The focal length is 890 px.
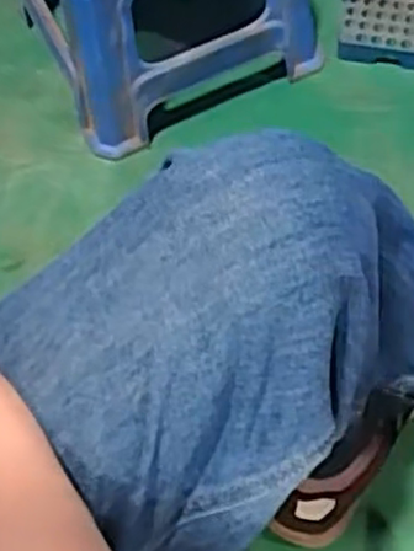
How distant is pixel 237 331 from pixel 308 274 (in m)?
0.037

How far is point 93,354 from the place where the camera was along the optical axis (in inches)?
14.94

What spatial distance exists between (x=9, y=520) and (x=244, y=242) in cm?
14.3

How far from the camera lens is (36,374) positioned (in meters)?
0.397

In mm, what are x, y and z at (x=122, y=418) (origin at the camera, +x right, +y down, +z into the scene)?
(-36, 61, 387)

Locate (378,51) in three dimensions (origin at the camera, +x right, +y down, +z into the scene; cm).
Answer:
(19.6, -25.6, 98.8)

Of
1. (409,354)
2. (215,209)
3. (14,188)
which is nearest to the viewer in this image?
(215,209)

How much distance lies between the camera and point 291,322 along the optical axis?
14.38 inches

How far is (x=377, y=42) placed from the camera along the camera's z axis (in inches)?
38.39

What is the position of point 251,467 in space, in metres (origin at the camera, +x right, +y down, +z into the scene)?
(0.021, 0.087, 0.410)

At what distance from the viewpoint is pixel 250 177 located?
35.8 cm

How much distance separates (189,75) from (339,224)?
0.570m

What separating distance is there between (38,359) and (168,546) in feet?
0.412

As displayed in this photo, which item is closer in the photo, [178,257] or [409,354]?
[178,257]

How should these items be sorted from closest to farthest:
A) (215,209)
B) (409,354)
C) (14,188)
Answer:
1. (215,209)
2. (409,354)
3. (14,188)

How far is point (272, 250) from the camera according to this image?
0.353 m

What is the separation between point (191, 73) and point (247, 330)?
58.5cm

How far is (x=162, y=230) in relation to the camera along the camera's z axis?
36.7 cm

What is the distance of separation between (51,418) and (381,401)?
0.289 meters

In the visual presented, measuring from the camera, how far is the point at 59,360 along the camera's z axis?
38.8 cm

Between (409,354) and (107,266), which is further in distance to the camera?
(409,354)

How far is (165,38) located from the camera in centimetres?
105.6
